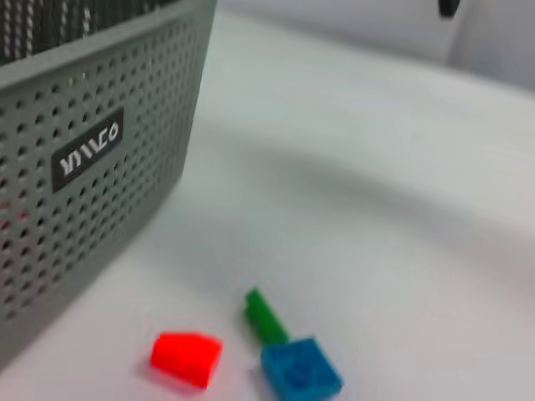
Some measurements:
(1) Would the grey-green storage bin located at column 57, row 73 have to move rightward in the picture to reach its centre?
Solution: yes
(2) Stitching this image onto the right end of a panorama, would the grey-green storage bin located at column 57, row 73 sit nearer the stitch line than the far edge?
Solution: yes
